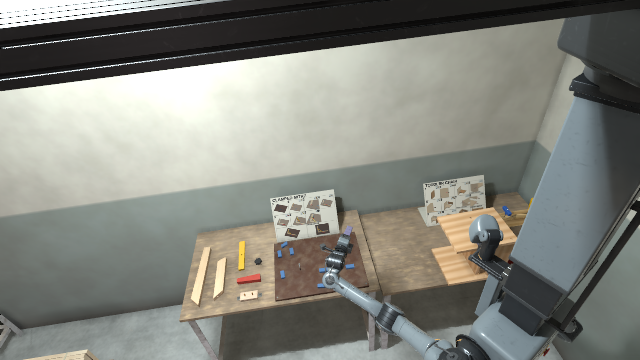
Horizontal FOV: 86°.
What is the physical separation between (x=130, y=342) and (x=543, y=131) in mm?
3365

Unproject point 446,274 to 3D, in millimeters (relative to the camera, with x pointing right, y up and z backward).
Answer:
(749, -559, -2031)

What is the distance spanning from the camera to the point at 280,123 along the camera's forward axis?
1.978 m

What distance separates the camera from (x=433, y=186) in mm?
2314

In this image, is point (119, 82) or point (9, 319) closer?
point (119, 82)

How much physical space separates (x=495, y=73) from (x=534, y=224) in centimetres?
141.8

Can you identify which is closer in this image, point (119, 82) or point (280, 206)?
point (119, 82)

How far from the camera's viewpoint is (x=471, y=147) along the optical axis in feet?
7.395

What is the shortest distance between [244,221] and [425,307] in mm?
1568

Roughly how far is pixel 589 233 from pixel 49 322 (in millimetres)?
3697

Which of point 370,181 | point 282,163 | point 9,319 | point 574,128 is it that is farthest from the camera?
point 9,319

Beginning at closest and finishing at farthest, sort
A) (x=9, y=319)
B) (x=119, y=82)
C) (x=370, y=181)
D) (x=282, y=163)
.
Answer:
(x=119, y=82)
(x=282, y=163)
(x=370, y=181)
(x=9, y=319)

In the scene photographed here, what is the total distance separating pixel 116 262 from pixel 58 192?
27.15 inches

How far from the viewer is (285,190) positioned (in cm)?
228.9

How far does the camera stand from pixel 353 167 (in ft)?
7.345

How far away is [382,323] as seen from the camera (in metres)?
1.332

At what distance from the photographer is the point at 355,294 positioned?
4.638 ft

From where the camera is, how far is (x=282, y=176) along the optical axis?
2.214 metres

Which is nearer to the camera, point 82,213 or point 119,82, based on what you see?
point 119,82

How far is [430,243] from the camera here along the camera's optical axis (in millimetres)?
2243

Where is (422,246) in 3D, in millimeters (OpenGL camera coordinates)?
(666, -432, -2230)

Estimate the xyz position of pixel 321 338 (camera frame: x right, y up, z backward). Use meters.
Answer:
(0.011, -1.196, -2.589)

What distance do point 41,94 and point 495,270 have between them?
2.165 metres
